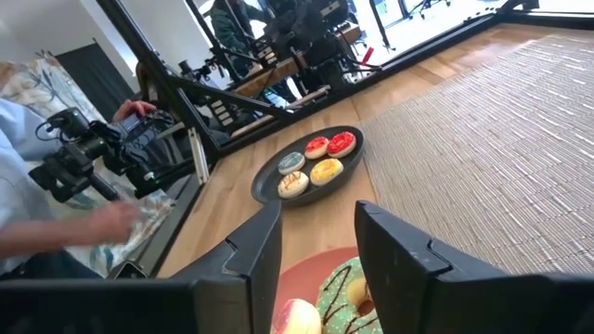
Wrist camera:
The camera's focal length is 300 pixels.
Measured left/right from the fingertips, the black plate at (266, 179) sits 0.06 meters left.
The lateral offset of the yellow donut at (329, 167) from the gripper fingertips is 0.04 meters right.
The forward distance from the fingertips along the approach axis to the black plate is 0.38 meters.
Measured from the fingertips, the red donut at (343, 142) is 0.38 meters away.
The yellow donut at (329, 167) has a depth from the camera of 0.44 meters.
